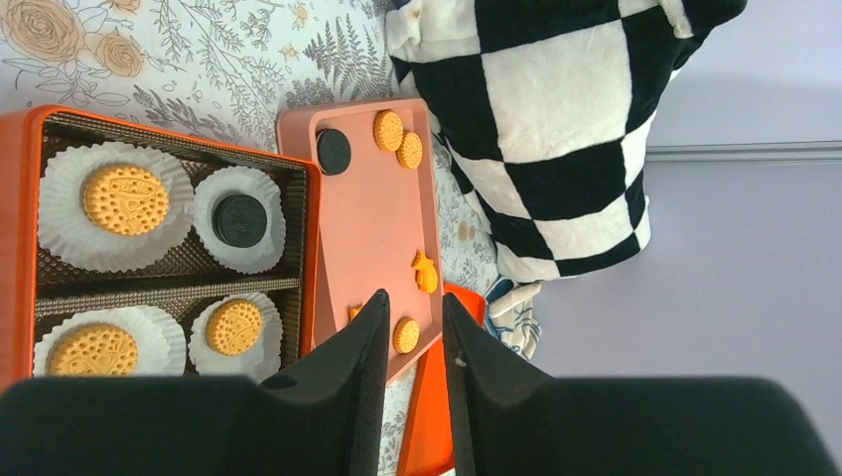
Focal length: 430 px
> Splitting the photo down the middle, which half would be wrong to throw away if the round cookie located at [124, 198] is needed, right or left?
left
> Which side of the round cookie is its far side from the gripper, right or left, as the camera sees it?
left
